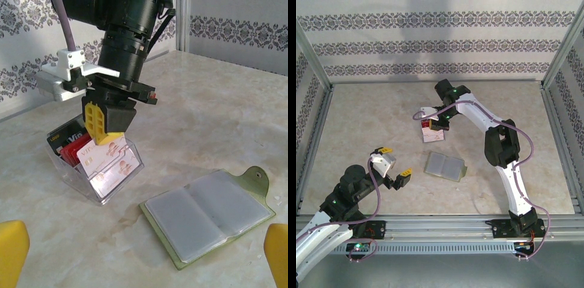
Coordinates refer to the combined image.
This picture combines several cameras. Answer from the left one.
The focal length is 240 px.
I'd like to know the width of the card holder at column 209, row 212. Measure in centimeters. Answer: Probably around 10.2 cm.
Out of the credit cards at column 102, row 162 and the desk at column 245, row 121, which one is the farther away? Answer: The desk, by depth.
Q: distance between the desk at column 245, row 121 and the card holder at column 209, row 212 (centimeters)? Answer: Somewhere around 25.8 cm.
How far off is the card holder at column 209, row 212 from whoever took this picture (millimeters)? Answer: About 320 mm.
